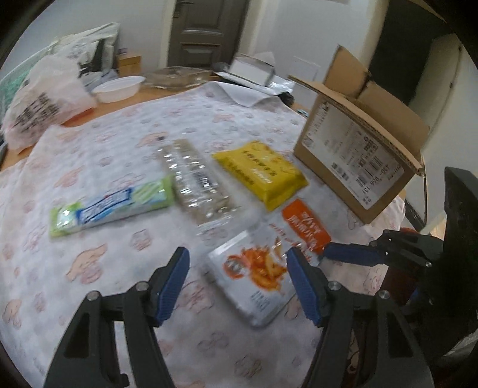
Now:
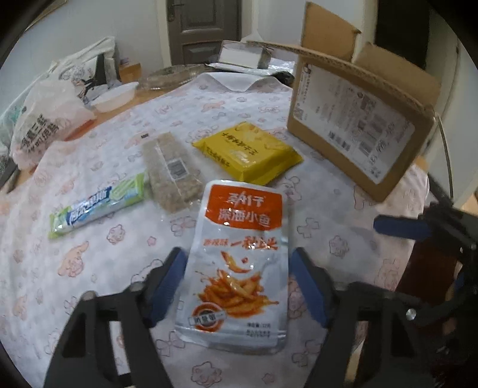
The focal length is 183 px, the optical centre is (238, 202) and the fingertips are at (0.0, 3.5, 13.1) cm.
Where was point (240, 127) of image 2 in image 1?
[256, 146]
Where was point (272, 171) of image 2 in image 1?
[287, 192]
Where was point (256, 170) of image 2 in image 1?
[276, 190]
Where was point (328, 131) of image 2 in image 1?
[332, 162]
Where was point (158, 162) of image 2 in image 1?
[182, 169]
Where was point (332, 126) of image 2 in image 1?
[337, 158]
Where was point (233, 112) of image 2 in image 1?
[243, 128]
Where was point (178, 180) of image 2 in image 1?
[206, 191]
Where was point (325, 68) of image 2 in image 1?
[342, 110]
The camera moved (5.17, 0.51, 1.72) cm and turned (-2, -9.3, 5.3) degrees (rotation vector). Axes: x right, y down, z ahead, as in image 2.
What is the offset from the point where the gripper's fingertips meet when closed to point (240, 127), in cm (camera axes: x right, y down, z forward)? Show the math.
In image 1: (256, 146)
Lens distortion: small
Without the rotation = (256, 146) rotated by (2, 9.3, -5.3) degrees = (281, 134)
Disparity in x = 281 - 240 = 41 px
Pixels from centre = 281 - 238 = 43 px
Depth = (focal length * move right - pixels from centre * move ahead) / disparity = (183 * 5.17 - 43 * 1.72) / 41 = (946.11 - 73.96) / 41 = 872.15 / 41 = 21.3 cm
Right of the camera: about 0.2 cm
Down from the camera: about -9.3 cm
Offset = (right, down, depth) - fingertips = (0.2, -9.3, 21.3) - (0.0, 3.5, 13.1) = (0.2, -12.8, 8.2) cm
Between the fingers? no
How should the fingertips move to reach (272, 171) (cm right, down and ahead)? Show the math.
In image 1: (287, 192)
Lens distortion: small
Without the rotation = (287, 192) rotated by (2, 9.3, -5.3) degrees = (319, 179)
Disparity in x = 319 - 272 = 47 px
Pixels from centre = 319 - 238 = 81 px
Depth = (focal length * move right - pixels from centre * move ahead) / disparity = (183 * 5.17 - 81 * 1.72) / 47 = (946.11 - 139.32) / 47 = 806.79 / 47 = 17.2 cm
Right of the camera = (x - centre x) * depth / focal length = (272 - 238) * 17.2 / 183 = 3.2 cm
Down from the camera = (y - centre y) * depth / focal length = (171 - 202) * 17.2 / 183 = -2.9 cm
Offset = (right, down, depth) - fingertips = (3.2, -2.9, 17.2) - (0.0, 3.5, 13.1) = (3.2, -6.4, 4.1) cm
Between the fingers? no
